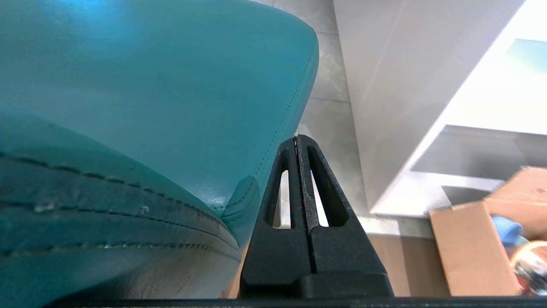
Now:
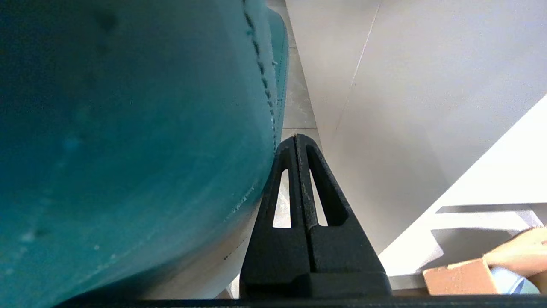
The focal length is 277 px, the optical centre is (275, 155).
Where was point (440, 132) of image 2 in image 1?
[449, 66]
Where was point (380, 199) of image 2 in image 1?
[397, 140]
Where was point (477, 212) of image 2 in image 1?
[488, 176]
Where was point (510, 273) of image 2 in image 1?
[508, 217]
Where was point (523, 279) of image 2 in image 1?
[518, 225]
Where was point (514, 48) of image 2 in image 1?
out of view
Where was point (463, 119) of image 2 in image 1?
[466, 49]
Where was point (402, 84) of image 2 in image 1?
[424, 37]
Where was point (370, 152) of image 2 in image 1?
[393, 104]
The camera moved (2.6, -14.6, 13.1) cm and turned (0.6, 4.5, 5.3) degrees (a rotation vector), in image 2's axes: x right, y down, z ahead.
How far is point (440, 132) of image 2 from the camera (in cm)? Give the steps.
Match in image 1: (449, 66)
Lens distortion: small
Without the rotation = (449, 66) rotated by (-0.6, -4.5, -5.3) degrees = (411, 59)
Shift in y = 59 - 132 = -73 px
Pixels from centre = 59 - 155 = -96 px
Depth = (focal length * move down - pixels from centre * move ahead) / shift = (277 * (-14.6) - (-96) * 13.1) / (-73) = (-4044.2 - (-1257.6)) / (-73) = -2786.6 / (-73) = 38.2 cm
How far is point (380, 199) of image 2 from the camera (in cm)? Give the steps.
Match in image 1: (397, 140)
Lens distortion: small
Without the rotation = (397, 140) rotated by (-0.6, -4.5, -5.3) degrees = (370, 133)
Shift in y = 133 - 199 = -66 px
Pixels from centre = 133 - 155 = -22 px
Depth = (focal length * move down - pixels from centre * move ahead) / shift = (277 * (-14.6) - (-22) * 13.1) / (-66) = (-4044.2 - (-288.2)) / (-66) = -3756 / (-66) = 56.9 cm
